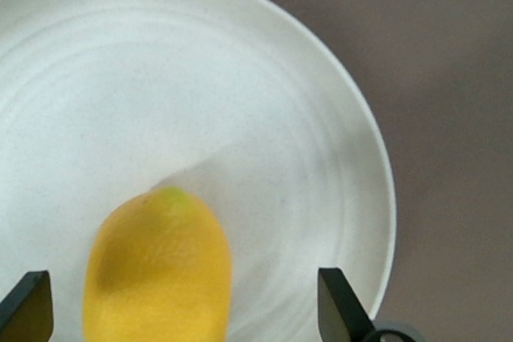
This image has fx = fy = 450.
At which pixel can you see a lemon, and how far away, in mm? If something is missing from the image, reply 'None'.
(157, 292), 159 mm
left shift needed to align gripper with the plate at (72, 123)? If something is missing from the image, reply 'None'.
yes
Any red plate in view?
no
